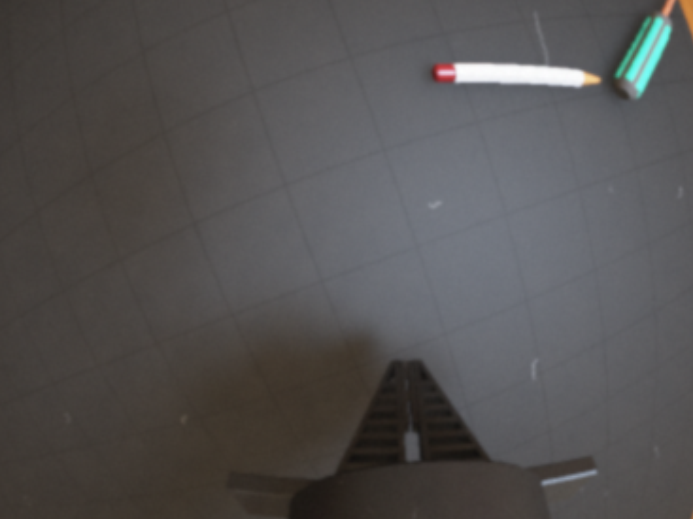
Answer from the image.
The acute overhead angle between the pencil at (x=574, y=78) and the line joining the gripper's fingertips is 6 degrees.
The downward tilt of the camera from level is 80 degrees.
